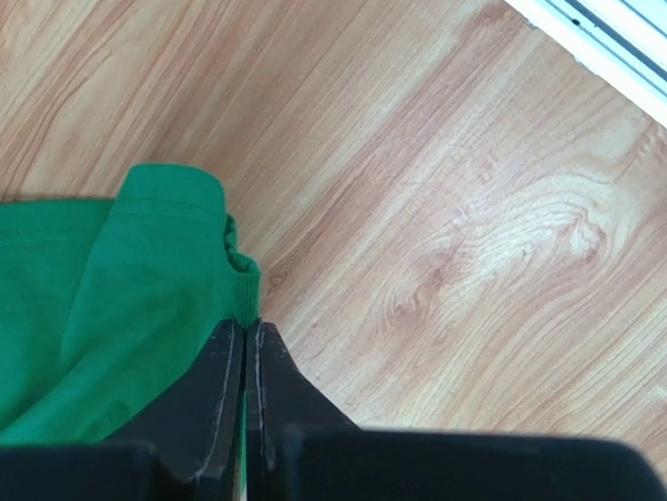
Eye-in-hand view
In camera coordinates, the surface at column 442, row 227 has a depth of 10.7 in.
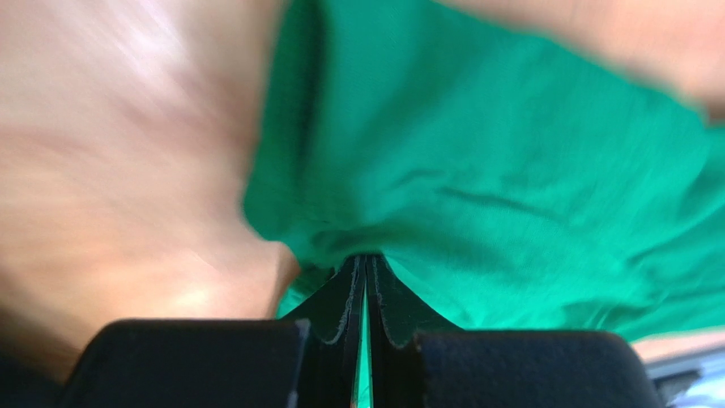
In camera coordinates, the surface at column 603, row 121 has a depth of 5.8 in.
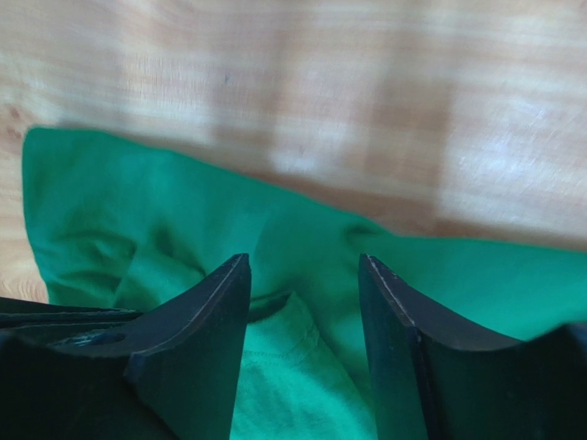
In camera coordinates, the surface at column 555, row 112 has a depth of 5.4 in.
